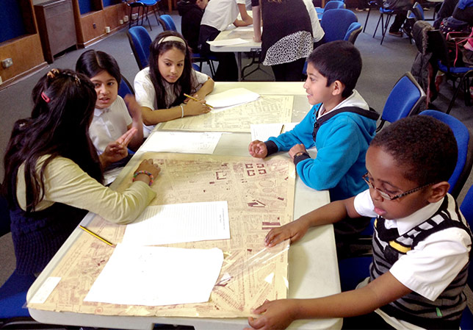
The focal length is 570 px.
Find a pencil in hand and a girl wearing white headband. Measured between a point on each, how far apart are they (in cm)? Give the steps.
Pencil in hand: pixel (196, 99), depth ≈ 225.9 cm
Girl wearing white headband: pixel (170, 82), depth ≈ 234.0 cm
Offset in the image plane ≈ 13.7 cm
Depth offset = 234.0 - 225.9 = 8.1 cm
Straight-line distance = √(offset in the image plane² + depth offset²) = √(13.7² + 8.1²) = 15.9 cm
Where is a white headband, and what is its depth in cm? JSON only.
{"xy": [172, 40], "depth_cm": 230.1}
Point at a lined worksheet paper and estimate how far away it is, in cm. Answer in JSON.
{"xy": [157, 276], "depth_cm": 136.6}
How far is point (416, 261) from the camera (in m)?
1.325
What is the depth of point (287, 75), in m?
3.129
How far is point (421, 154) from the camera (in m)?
1.321
